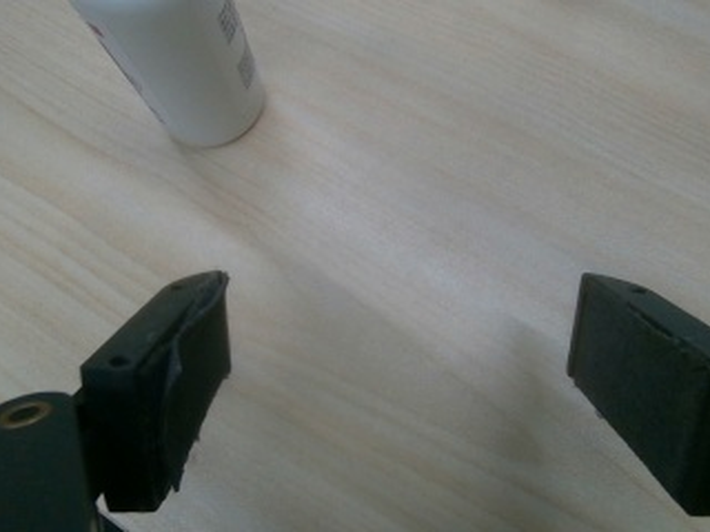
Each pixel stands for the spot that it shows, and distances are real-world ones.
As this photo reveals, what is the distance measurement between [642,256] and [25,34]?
19.0cm

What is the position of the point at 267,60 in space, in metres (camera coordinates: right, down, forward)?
(-0.026, -0.061, 0.142)

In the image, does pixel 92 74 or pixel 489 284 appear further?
pixel 92 74

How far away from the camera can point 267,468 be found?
0.111m

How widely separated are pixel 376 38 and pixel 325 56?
0.053 ft

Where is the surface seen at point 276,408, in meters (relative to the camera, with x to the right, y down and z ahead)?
(-0.019, 0.034, 0.115)

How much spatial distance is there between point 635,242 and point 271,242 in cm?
9.4

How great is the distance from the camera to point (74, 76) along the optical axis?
143 millimetres

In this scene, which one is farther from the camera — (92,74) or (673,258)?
(92,74)

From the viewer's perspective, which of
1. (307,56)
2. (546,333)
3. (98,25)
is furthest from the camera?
(307,56)

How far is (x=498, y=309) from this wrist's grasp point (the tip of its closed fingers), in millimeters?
28

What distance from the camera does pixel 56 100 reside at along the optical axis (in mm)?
141

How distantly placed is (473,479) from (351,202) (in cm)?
7.4

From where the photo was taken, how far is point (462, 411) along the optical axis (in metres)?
0.114

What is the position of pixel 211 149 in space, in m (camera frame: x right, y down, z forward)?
(-0.040, -0.033, 0.135)

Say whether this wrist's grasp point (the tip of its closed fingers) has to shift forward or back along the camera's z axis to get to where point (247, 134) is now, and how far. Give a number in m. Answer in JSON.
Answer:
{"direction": "forward", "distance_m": 0.023}

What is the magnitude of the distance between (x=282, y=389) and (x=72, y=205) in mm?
77

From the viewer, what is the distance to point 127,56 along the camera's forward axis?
0.332ft

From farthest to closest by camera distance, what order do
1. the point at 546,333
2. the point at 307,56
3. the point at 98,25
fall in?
the point at 307,56 → the point at 546,333 → the point at 98,25

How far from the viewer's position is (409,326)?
0.392ft

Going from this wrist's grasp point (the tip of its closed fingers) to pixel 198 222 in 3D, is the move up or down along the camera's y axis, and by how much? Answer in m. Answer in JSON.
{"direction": "up", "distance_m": 0.018}

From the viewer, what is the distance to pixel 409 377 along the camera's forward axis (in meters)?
0.116

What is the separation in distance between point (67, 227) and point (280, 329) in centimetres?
6.5

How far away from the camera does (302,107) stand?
0.451ft

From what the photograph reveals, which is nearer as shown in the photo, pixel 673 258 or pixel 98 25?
pixel 98 25

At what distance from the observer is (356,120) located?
0.445ft

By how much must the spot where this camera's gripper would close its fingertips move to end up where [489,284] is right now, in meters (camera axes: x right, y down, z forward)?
(0.025, -0.002, 0.009)
